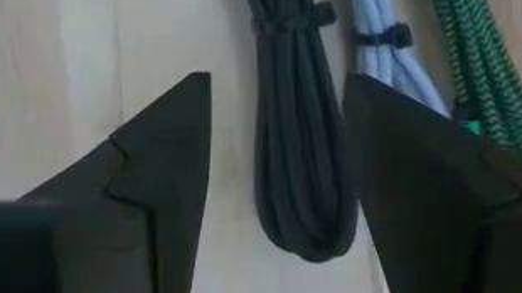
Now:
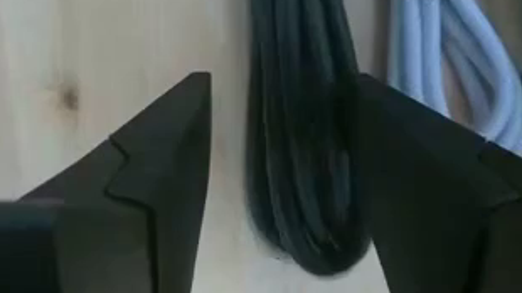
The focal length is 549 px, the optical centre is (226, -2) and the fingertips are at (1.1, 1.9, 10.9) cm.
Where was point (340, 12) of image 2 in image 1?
[324, 65]
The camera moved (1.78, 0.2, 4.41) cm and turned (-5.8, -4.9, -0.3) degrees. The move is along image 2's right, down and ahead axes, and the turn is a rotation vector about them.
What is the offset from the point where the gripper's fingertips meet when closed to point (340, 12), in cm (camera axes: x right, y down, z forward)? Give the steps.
In image 1: (324, 65)
Lens distortion: small
With the camera's turn undone = (324, 65) rotated by (5.8, 4.9, 0.3) degrees = (372, 10)
Shift in x = 372 - 340 = 32 px
Pixels from centre = 372 - 226 = 146 px
Depth = (focal length * move right - pixels from centre * move ahead) / shift = (549 * 1.78 - 146 * 4.41) / 32 = (977.22 - 643.86) / 32 = 333.36 / 32 = 10.4 cm
Right of the camera = (x - centre x) * depth / focal length = (340 - 226) * 10.4 / 549 = 2.2 cm
Down from the camera = (y - centre y) * depth / focal length = (12 - (-2)) * 10.4 / 549 = 0.3 cm
From the fingertips = (right, down, depth) - fingertips = (2.2, 0.3, 10.4) - (1.1, 1.9, 10.9) = (1.1, -1.6, -0.5) cm
Would closing now pinch that exact spot? maybe
